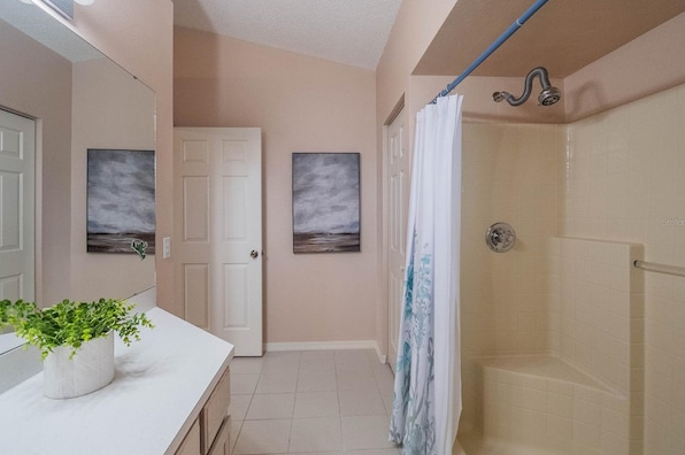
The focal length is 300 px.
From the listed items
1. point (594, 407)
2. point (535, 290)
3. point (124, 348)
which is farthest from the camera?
point (535, 290)

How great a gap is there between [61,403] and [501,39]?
1741mm

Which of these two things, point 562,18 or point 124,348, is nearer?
point 124,348

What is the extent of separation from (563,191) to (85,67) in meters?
2.46

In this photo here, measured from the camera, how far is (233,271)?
2.59 m

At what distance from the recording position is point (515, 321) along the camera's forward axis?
1.87m

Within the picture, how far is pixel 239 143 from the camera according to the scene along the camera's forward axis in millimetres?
2523

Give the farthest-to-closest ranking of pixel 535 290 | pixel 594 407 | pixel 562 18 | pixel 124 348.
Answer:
pixel 535 290 → pixel 594 407 → pixel 562 18 → pixel 124 348

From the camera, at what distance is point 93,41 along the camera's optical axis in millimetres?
1104

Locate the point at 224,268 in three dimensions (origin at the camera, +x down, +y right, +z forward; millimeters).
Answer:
(354, -1034, 2576)

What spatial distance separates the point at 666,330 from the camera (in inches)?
53.2

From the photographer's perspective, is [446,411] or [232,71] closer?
[446,411]

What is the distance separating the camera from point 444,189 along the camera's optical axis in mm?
1355

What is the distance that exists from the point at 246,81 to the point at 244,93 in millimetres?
115

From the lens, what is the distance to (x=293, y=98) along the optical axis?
2658mm

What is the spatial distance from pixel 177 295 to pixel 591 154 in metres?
3.09

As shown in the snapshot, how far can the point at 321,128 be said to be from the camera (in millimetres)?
2677

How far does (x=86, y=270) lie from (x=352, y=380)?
1832 millimetres

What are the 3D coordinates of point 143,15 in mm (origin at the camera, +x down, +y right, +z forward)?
(-1022, -963, 1386)

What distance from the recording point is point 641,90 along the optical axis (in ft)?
4.62

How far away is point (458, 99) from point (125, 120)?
1.48 metres

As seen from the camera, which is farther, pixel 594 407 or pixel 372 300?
pixel 372 300

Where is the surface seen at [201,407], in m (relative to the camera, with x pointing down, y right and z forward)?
(0.47, -0.37, 0.79)
